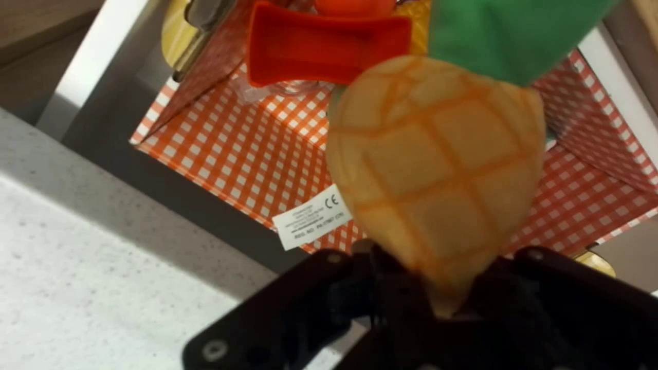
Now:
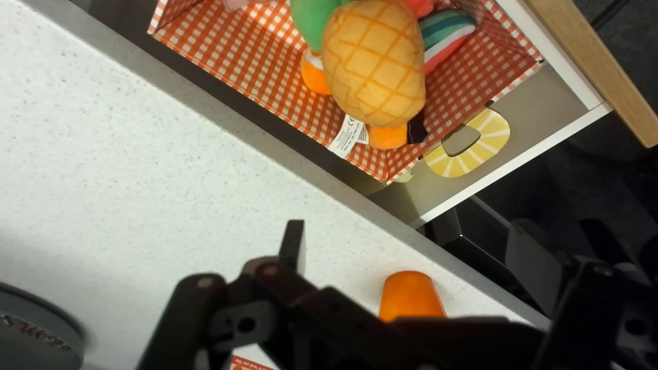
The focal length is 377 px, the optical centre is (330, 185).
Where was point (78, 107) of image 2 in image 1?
[37, 288]
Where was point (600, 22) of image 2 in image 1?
hidden
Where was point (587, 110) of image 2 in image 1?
out of view
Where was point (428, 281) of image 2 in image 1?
out of view
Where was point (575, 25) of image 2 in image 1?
out of view
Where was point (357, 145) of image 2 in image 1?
hidden
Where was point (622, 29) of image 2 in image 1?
hidden
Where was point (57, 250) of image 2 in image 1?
out of view
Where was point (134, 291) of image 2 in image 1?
out of view
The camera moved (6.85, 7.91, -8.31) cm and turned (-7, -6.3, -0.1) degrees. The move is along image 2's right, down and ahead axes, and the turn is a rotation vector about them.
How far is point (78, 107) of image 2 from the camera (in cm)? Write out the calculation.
Match in image 1: (37, 288)
Lens distortion: small
Corrected for the turn = (37, 288) rotated by (7, 6.3, 0.1) degrees = (104, 234)
Disparity in y = 234 - 107 = 127 px
Pixels from centre = 234 - 185 = 49 px
Depth = (focal length * move down - pixels from centre * move ahead) / disparity = (377 * 7.91 - 49 * (-8.31)) / 127 = (2982.07 - (-407.19)) / 127 = 3389.26 / 127 = 26.7 cm
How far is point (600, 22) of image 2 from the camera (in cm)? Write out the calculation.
Match in image 1: hidden, so can't triangulate
Depth ≈ 102.7 cm
